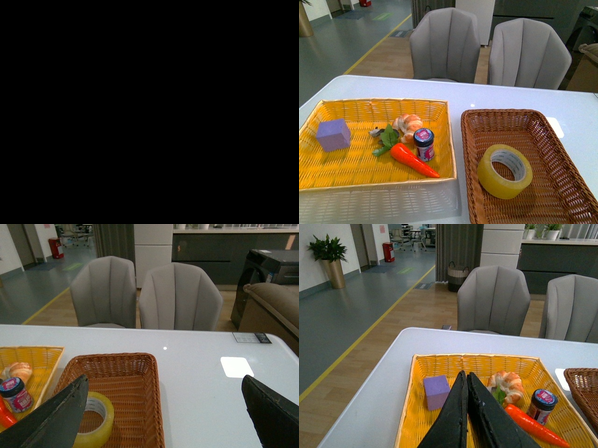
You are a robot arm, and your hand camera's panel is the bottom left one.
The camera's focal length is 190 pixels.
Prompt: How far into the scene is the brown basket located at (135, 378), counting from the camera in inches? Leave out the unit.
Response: 21

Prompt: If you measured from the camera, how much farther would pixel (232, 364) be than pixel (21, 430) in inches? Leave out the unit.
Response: 23

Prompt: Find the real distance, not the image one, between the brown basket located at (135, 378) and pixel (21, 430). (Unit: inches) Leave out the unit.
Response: 19

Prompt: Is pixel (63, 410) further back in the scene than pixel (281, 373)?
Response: No

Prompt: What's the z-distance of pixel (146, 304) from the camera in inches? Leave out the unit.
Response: 38

